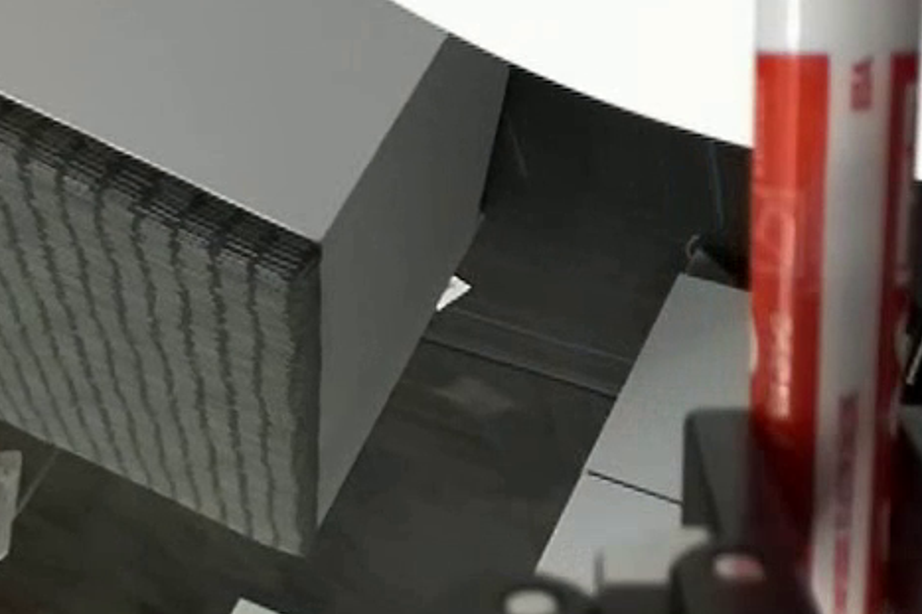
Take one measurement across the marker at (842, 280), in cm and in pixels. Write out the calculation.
Real size ~ 1.6 cm
Opposite edges: (750, 275), (906, 285)
Size in pixels = sqrt((906 - 750)**2 + (285 - 275)**2) = 156 px
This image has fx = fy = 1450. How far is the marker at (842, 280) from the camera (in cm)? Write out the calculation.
Distance = focal length * real size / size in pixels = 1450 * 1.6 / 156 = 14.9 cm
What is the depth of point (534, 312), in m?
2.275
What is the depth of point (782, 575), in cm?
12.6
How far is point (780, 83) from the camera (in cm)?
14.5
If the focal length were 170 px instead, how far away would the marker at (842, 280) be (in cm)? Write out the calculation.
Distance = focal length * real size / size in pixels = 170 * 1.6 / 156 = 1.7 cm
